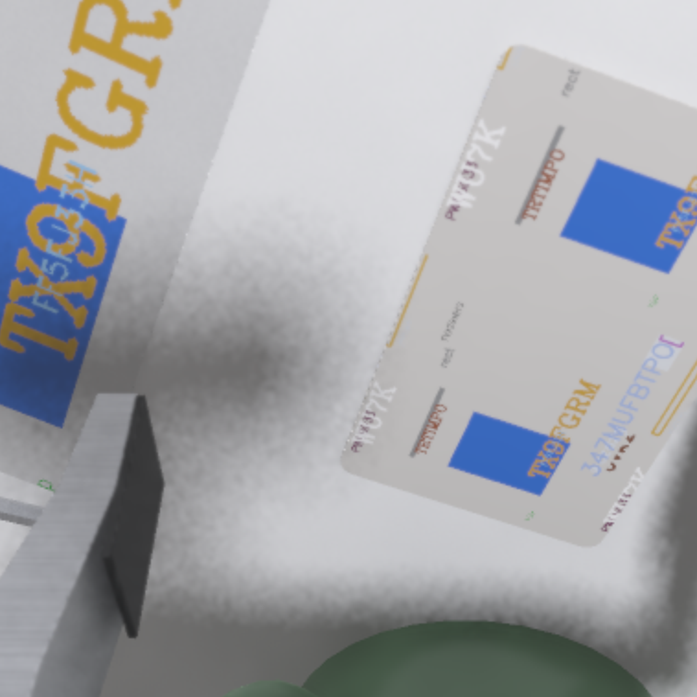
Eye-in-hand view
Q: Find which of the card at (576, 295) and point (390, 534) lies farther from the camera.
A: My answer is point (390, 534).
Q: Now find how far the card at (576, 295) is from point (359, 109). Give it in centimetres. No need to be exact.
A: Close to 5 cm.
Q: What distance separates point (539, 243) from point (118, 258)? Give it in centimetres. No need to be exact.
A: It comes to 7 cm.
Q: Say the depth of point (539, 243). Give it in centimetres. No need to be exact.
A: Around 15 cm.
Q: In terms of depth, which comes first from the camera: point (98, 322) or point (359, 109)?
A: I'd say point (359, 109).
Q: From this vantage point, how far off is point (41, 252)? Give it in centimetres. No need to be exact.
A: Roughly 17 cm.
